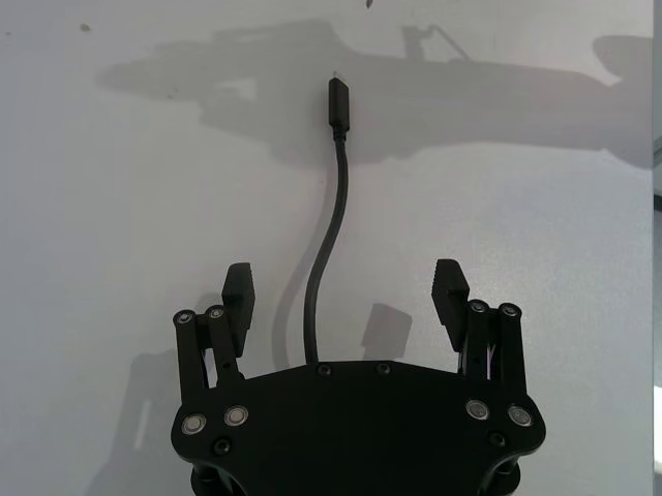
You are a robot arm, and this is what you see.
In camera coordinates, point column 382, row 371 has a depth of 0.114 m.
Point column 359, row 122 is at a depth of 0.231 m.
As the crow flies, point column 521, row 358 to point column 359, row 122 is 0.153 m.
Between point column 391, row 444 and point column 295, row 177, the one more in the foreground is point column 391, row 444.
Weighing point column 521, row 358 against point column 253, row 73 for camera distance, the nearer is point column 521, row 358.
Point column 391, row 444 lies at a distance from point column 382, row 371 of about 0.022 m.
